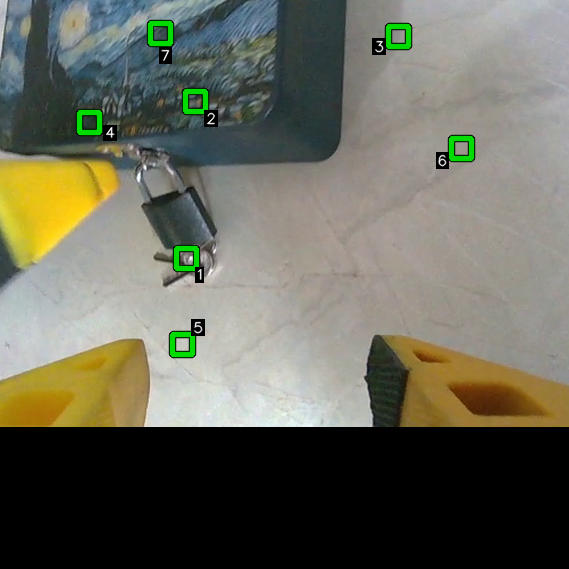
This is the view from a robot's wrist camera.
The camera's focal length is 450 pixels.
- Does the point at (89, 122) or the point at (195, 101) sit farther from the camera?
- The point at (89, 122).
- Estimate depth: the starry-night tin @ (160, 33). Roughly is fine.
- Approximately 18 cm.
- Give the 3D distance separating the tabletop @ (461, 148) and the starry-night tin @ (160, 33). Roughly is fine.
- Approximately 14 cm.
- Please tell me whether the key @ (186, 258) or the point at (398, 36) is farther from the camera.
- The key @ (186, 258).
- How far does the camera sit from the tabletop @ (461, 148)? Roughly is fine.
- Approximately 20 cm.
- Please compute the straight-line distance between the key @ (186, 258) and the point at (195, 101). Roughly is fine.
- Approximately 11 cm.
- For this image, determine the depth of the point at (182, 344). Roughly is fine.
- Approximately 25 cm.
